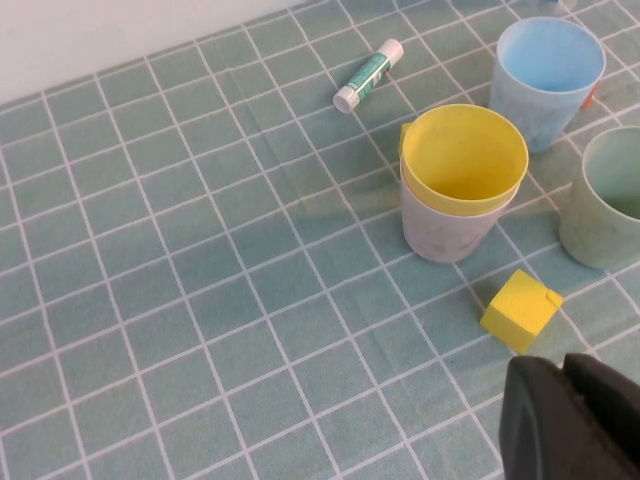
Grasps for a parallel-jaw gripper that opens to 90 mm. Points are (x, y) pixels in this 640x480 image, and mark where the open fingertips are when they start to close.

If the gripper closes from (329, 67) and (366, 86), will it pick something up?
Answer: No

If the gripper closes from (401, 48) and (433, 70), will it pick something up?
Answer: No

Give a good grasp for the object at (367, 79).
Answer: [[351, 71], [389, 90]]

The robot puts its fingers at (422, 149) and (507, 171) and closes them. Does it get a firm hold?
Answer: No

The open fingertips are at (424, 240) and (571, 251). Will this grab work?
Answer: No

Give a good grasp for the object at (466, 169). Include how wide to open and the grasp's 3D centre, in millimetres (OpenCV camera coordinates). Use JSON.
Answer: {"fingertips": [[390, 162], [526, 196]], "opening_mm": 90, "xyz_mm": [89, -45, 401]}

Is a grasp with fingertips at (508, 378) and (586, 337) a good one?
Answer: No

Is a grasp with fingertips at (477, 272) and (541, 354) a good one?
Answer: No

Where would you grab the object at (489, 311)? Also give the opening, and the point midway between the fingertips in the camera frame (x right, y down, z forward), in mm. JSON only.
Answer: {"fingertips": [[459, 329], [578, 322]], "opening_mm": 81, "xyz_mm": [134, 55, 417]}

